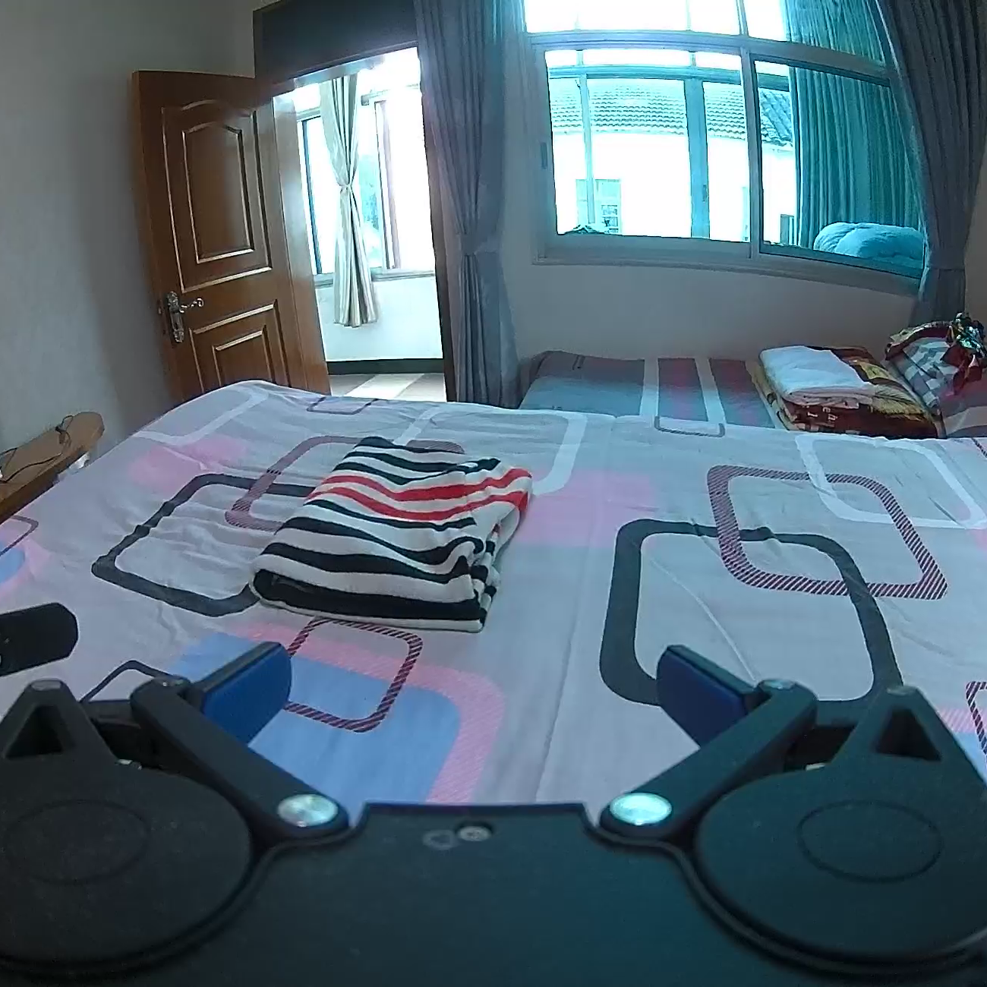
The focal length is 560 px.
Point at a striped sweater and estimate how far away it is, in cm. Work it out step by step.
Pixel: (400, 536)
Endpoints: (291, 515), (498, 553)
Apparent size = sqrt((498 - 291)^2 + (553 - 515)^2) = 210 px
Actual size ≈ 20.7 cm
Distance = focal length * actual size / apparent size = 560 * 20.7 / 210 = 55.2 cm
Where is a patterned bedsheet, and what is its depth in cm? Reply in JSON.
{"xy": [847, 567], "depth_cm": 47.9}
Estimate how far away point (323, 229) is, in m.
3.442
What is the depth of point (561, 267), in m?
2.019
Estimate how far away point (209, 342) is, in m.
1.916
